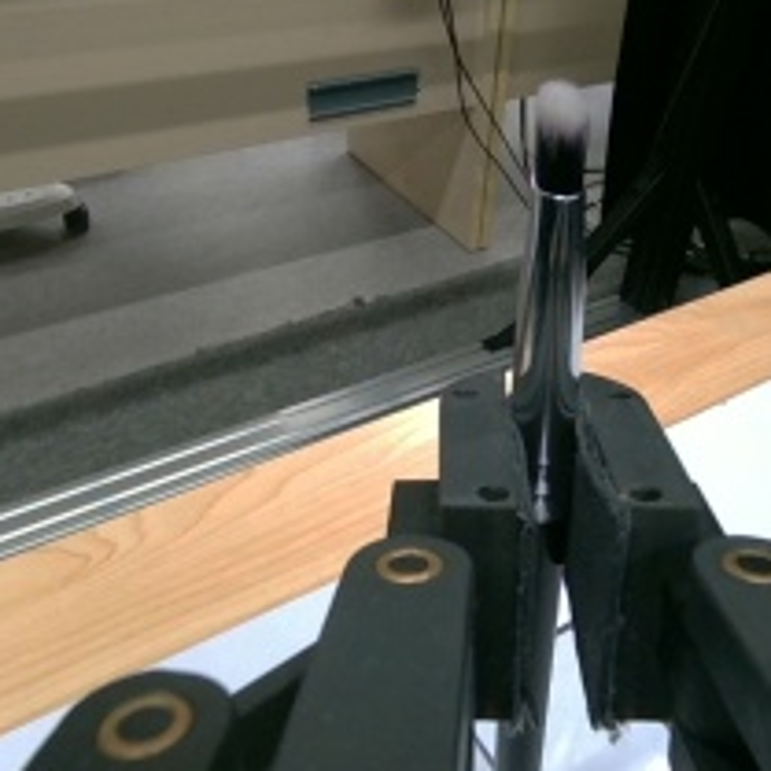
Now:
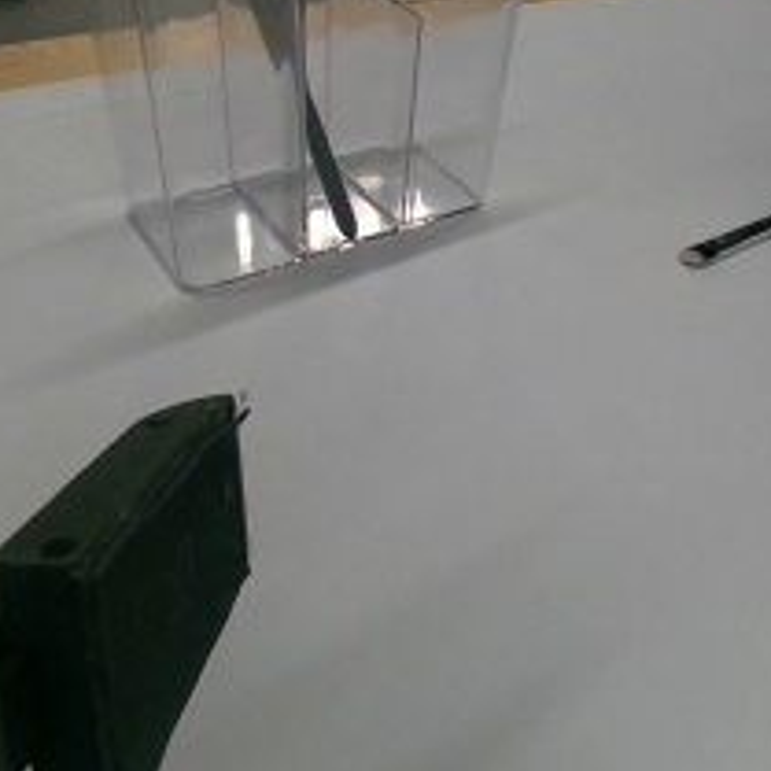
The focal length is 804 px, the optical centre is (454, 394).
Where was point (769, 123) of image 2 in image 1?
out of view
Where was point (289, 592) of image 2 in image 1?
out of view
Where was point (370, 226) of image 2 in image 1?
out of view
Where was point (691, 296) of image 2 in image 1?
out of view
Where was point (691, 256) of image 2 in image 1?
out of view
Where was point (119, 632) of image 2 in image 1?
on the gripper
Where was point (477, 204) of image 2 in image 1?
out of view
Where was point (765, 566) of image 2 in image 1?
out of view
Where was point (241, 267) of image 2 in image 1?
out of view
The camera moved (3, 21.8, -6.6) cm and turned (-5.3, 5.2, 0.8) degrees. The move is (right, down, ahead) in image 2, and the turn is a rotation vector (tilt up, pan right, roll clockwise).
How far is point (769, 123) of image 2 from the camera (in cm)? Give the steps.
In image 1: out of view, so can't triangulate
Depth by eye ≈ 41.5 cm
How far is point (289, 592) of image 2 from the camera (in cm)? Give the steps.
In image 1: out of view, so can't triangulate
Depth by eye ≈ 19.4 cm
